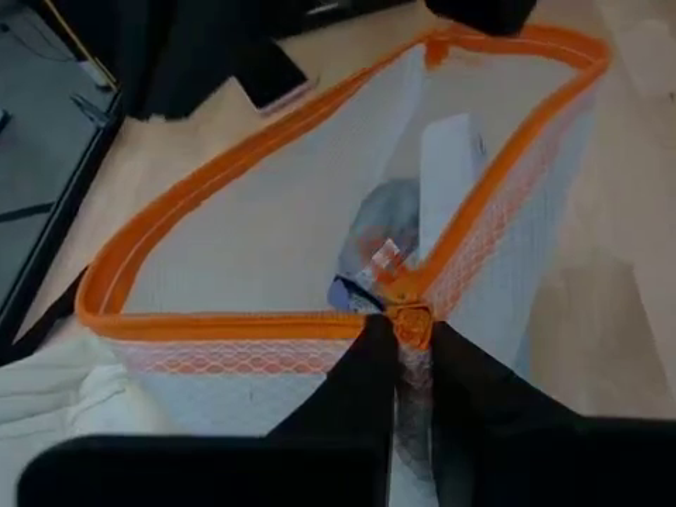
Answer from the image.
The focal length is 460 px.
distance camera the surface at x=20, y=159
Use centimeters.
308.4 cm
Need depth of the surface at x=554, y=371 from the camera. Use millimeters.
281 mm
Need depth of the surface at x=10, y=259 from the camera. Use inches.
96.2 in
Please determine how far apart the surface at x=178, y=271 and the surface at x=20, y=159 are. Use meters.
3.596 m
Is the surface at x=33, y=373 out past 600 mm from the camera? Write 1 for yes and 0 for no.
0
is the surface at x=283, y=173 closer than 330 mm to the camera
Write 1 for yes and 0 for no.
1
